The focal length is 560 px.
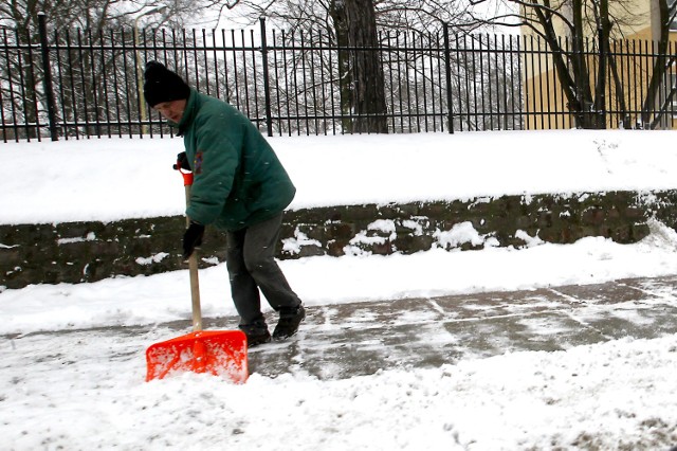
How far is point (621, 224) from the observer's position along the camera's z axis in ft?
22.4

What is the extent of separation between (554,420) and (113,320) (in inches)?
146

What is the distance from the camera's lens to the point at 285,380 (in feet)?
10.6

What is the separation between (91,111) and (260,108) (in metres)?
5.14

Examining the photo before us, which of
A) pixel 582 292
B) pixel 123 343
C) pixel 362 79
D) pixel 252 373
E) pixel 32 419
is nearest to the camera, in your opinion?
pixel 32 419

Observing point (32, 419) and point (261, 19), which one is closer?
point (32, 419)

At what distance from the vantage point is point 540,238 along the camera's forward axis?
6.61m

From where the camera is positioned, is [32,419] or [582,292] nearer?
[32,419]

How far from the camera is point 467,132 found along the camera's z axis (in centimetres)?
792

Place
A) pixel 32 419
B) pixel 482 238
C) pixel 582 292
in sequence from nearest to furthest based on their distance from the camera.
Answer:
pixel 32 419 → pixel 582 292 → pixel 482 238

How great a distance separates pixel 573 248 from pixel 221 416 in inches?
201

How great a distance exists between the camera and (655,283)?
18.0 ft

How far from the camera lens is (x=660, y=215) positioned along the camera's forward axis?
23.0 ft

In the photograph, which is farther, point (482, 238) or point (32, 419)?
point (482, 238)

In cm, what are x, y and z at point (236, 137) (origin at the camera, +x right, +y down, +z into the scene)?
(-65, -57, 357)

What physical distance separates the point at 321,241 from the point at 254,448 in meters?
3.68

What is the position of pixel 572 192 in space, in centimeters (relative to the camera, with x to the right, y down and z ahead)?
(282, -40, 673)

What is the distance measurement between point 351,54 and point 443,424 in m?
6.30

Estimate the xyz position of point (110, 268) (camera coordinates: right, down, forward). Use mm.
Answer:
(-2255, 424, 5527)

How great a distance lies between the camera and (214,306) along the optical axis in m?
5.06

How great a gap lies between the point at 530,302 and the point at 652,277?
1709mm

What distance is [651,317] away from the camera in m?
4.32

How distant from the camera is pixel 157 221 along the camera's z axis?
18.5 feet
